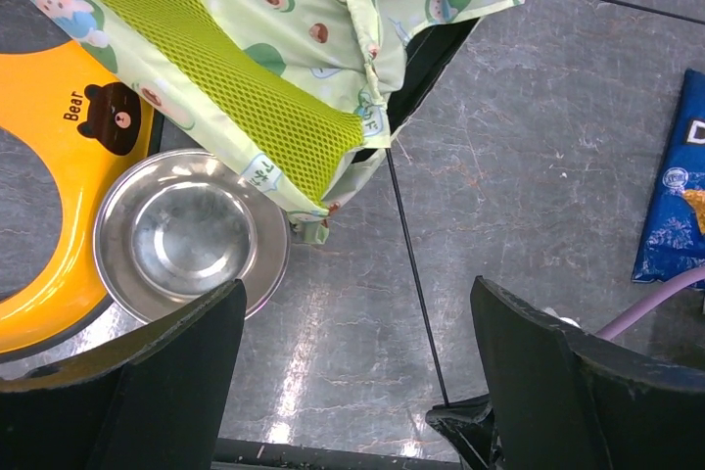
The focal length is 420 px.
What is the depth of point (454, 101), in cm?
45.0
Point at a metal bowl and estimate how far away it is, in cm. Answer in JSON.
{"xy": [190, 230], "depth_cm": 34.9}
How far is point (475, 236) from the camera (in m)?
0.463
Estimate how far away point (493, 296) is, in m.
0.124
